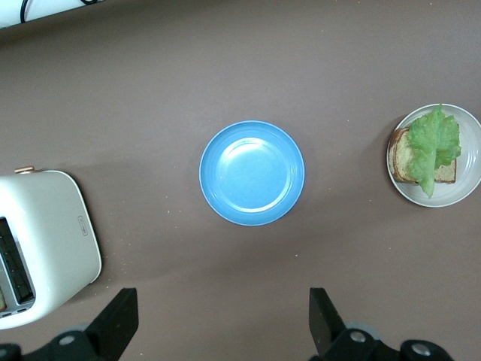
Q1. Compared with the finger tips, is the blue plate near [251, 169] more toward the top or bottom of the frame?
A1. top

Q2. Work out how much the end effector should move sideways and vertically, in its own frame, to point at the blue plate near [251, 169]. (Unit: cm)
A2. right 3 centimetres, then up 5 centimetres

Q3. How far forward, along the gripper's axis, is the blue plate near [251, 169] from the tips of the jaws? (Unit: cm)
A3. 40 centimetres

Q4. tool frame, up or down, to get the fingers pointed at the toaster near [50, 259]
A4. down

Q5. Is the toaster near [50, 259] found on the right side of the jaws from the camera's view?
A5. no

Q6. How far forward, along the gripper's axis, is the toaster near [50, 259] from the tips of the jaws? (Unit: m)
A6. 0.26 metres

